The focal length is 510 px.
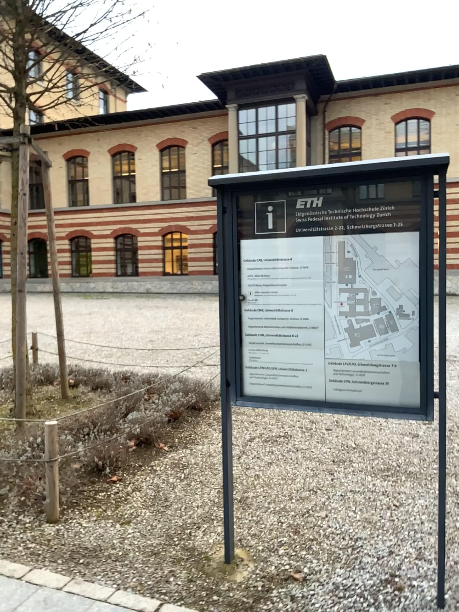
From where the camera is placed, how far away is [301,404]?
8.07 ft

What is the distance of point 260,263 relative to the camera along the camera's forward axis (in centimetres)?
253

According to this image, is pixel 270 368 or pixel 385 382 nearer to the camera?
pixel 385 382

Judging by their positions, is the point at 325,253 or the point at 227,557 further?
the point at 227,557

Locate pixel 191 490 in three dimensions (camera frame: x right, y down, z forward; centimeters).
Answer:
(-25, 128, 342)

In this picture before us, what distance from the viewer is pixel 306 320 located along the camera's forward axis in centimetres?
249

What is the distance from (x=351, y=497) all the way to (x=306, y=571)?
86cm

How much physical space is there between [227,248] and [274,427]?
2449mm

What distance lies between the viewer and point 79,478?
3527 millimetres

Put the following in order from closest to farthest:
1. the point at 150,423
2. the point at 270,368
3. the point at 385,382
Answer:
1. the point at 385,382
2. the point at 270,368
3. the point at 150,423

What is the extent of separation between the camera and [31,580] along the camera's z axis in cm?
243

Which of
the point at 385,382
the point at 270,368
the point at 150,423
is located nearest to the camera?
the point at 385,382

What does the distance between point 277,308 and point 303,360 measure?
0.94ft

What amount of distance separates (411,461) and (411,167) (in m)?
2.56

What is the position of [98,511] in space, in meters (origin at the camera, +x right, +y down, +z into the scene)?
(-0.79, 1.29, 3.10)

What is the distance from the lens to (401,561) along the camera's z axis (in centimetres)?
264

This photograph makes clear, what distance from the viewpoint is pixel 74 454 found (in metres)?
3.57

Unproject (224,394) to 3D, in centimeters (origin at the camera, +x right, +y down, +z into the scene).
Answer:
(-2, 48, 258)

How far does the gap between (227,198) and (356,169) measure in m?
0.65

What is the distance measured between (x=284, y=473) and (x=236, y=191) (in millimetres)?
2121

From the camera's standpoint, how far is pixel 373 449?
4121mm

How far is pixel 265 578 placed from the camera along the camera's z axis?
2508mm

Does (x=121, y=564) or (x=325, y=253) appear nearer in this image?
(x=325, y=253)
